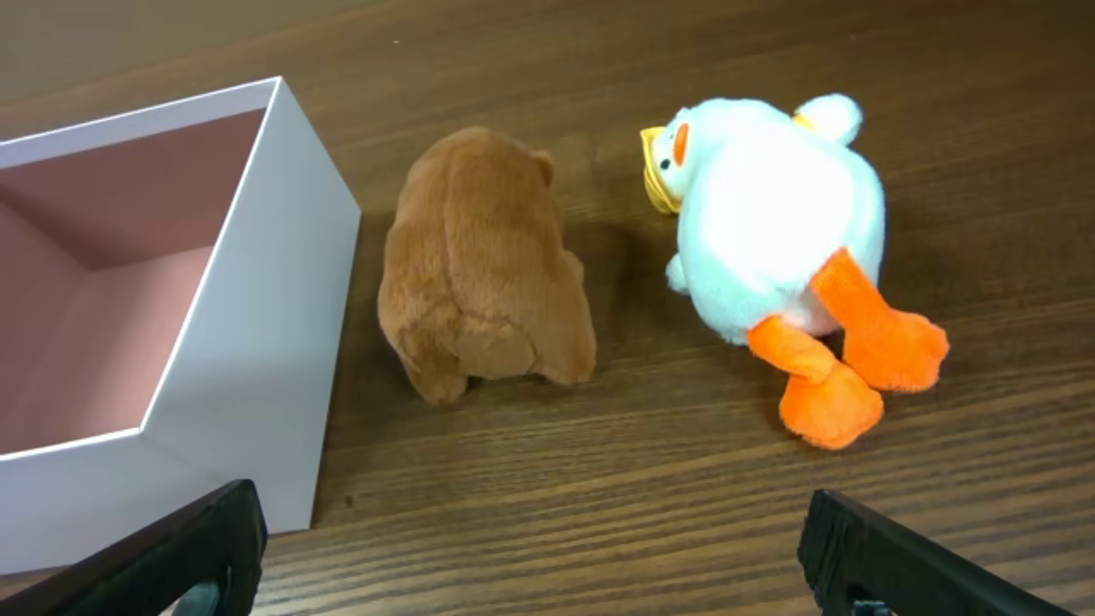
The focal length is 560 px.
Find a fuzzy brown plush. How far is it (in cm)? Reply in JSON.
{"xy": [485, 307], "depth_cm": 19.5}
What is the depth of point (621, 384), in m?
0.236
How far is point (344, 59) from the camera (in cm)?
47.5
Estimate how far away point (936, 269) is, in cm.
24.2
